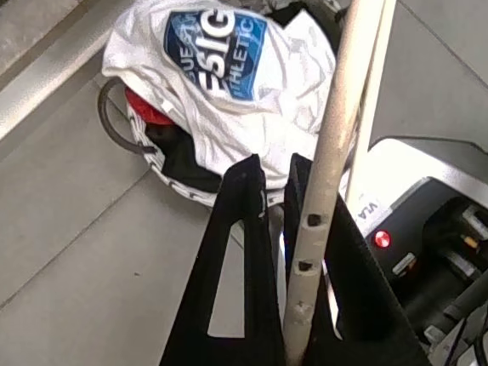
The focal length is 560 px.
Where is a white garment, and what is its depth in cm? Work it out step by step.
Location: (229, 71)
Edges: (195, 158), (231, 7)
Size in pixels = √((231 − 195)² + (158 − 7)²) = 155 px
Physical size ≈ 22.2 cm
Depth = focal length × physical size ÷ size in pixels = 560 × 22.2 ÷ 155 = 80.2 cm
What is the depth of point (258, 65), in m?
0.792
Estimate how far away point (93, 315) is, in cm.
121.5
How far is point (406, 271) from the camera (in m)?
0.919
